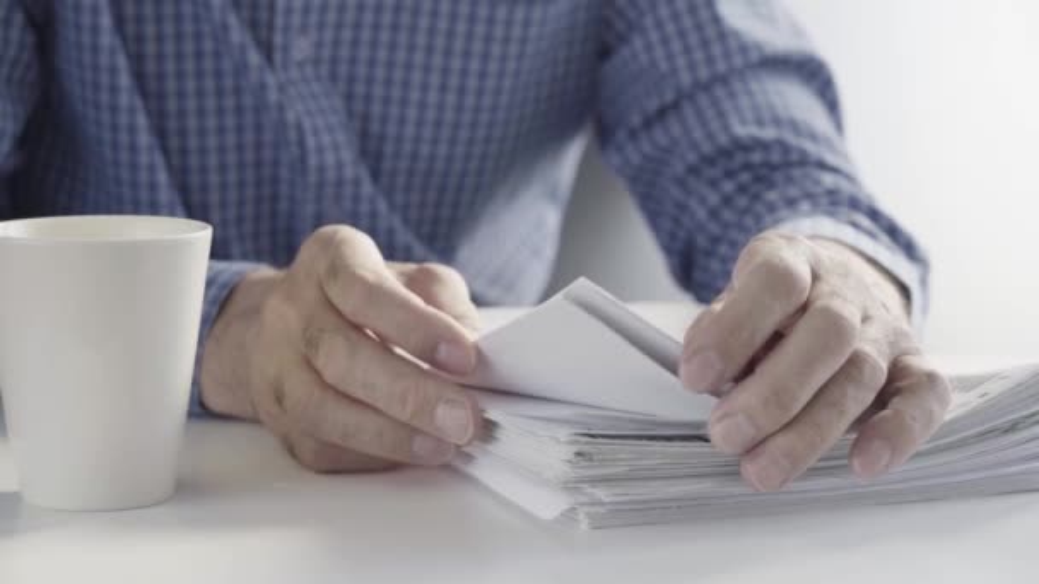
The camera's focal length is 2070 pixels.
Input: Tell me the distance from the viewpoint to the sheet of paper at pixel (587, 359). Tell me briefly.
Output: The camera is 827 millimetres from the sheet of paper at pixel (587, 359).
